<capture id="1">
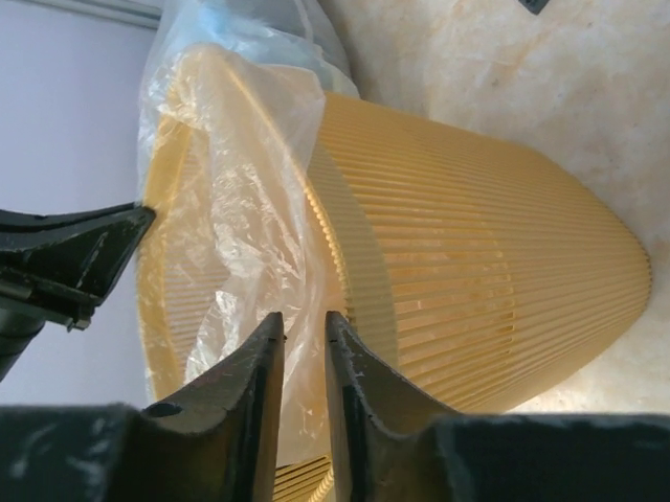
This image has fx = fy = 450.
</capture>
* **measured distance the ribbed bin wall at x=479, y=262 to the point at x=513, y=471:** 18.5cm
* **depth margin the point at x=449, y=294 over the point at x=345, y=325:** 6.6cm
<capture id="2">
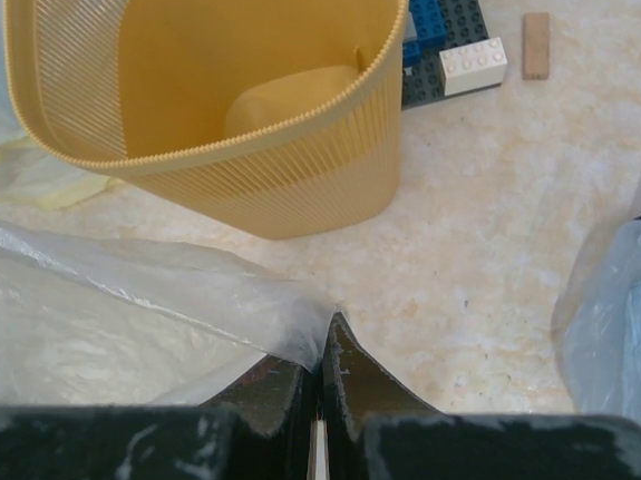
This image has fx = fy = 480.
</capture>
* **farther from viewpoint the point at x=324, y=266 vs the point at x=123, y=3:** the point at x=324, y=266
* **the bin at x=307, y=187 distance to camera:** 35.6cm
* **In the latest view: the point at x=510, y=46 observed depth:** 54.7cm
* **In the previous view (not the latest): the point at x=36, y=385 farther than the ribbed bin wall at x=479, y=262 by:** 50.2cm
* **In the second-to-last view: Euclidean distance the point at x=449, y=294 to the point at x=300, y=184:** 7.8cm
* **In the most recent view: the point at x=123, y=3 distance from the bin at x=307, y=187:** 22.1cm
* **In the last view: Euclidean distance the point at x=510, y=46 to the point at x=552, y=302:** 29.4cm
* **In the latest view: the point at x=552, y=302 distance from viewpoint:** 47.8cm
